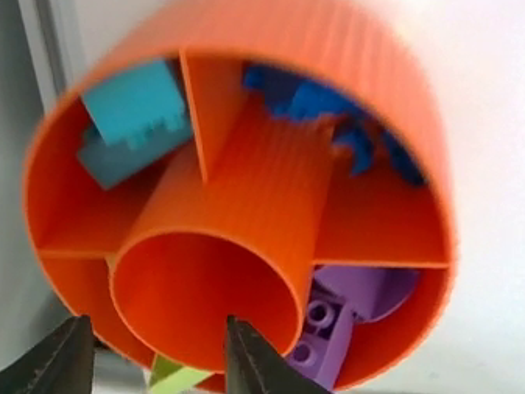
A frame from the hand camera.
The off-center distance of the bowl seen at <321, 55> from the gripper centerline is five centimetres to the right.
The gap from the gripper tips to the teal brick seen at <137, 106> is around seven centimetres.
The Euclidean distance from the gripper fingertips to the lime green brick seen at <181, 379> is nine centimetres.
